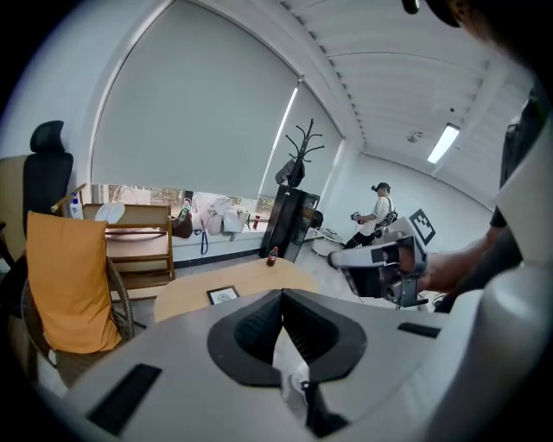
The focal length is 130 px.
Query: Who's closer to the camera, the surface at (270, 117) or the surface at (346, 153)?
A: the surface at (346, 153)
B: the surface at (270, 117)
Result: B
Query: Would the surface at (270, 121) be more than 2 m from the camera in this shot?
A: No
B: Yes
Result: A
Query: So is the surface at (244, 150) further from the camera than 1 m, would you say?
A: Yes
B: No
Result: A
Query: The surface at (370, 192) — depth?
A: 2.96 m
B: 1.03 m
C: 5.01 m
D: 1.75 m
Result: A
Query: How far is the surface at (238, 112) from me, looking through this camera?
A: 1.05 m
B: 4.44 m
C: 2.15 m
D: 9.15 m
Result: A
